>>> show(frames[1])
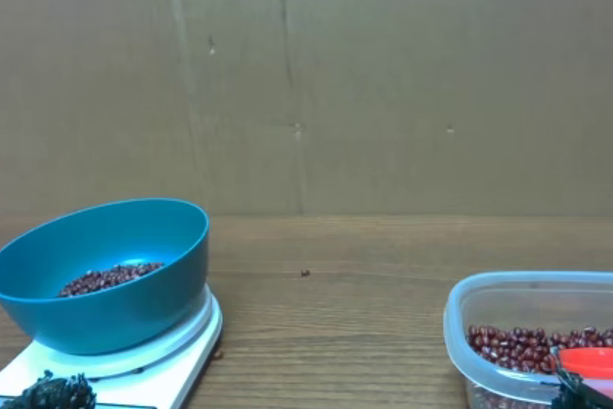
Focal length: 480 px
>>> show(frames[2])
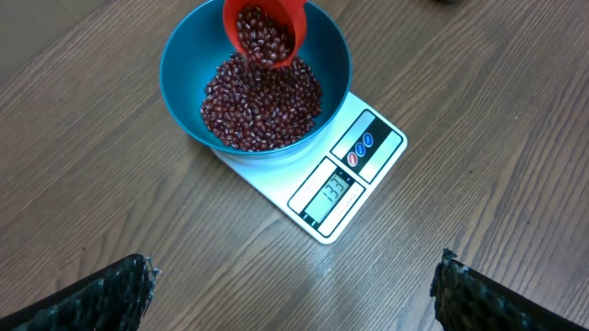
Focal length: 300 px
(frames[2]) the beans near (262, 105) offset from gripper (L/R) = Left 3.3 cm
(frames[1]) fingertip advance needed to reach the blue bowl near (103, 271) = 30.7 cm
